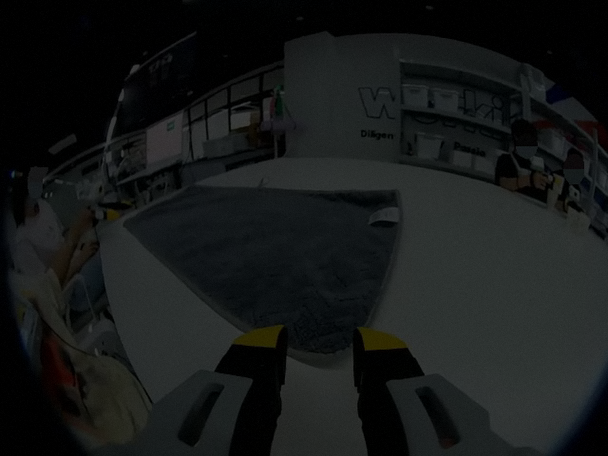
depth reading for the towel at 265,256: 26cm.
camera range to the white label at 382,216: 33cm.
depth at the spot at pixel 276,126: 219cm.
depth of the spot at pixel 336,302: 18cm.
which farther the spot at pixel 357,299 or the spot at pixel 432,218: The spot at pixel 432,218.
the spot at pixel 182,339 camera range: 14cm.
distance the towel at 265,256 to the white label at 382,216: 20cm.
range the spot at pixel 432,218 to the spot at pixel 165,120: 121cm.
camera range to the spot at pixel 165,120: 68cm.
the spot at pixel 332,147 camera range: 267cm.
